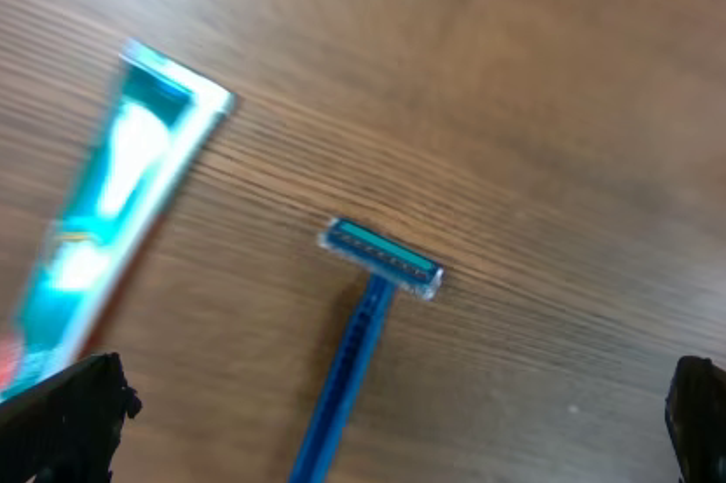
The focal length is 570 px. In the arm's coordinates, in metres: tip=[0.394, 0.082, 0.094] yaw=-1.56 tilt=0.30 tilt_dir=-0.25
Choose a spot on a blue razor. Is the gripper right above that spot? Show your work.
Blue razor: at (404, 269)
Spot straight below the gripper: (371, 230)
Gap right in the image ≈ 0.011 m
Gap up in the image ≈ -0.013 m
Image right, in the arm's axes = (cos(yaw), sin(yaw)) = (cos(-1.56), sin(-1.56)) = (0.011, -1.000)
Image up, in the arm's axes = (-sin(yaw), cos(yaw)) = (1.000, 0.011)
Move = gap right × image right + gap up × image up = 0.011 × (0.011, -1.000) + (-0.013) × (1.000, 0.011) = (-0.013, -0.011) m
Target = tip + move = (0.394, 0.082) + (-0.013, -0.011) = (0.381, 0.071) m
Distance to move = √((-0.013)² + (-0.011)²) = 0.017 m
Lined up (within 0.02 m)? 0.017 < 0.02, so yes
